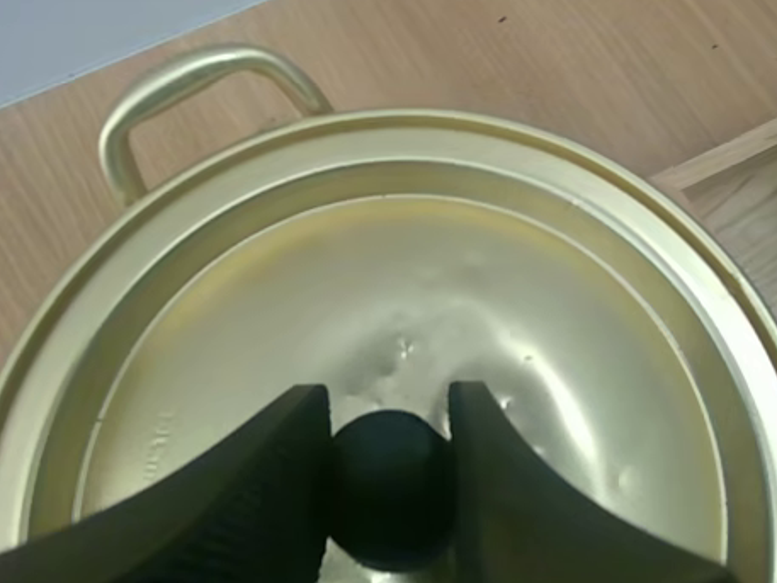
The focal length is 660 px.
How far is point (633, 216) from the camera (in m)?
0.15
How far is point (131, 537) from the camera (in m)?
0.07
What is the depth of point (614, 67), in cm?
25.4
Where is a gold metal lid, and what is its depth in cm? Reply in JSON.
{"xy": [473, 274], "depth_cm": 14.8}
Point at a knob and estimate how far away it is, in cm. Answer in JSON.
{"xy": [391, 503], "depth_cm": 11.3}
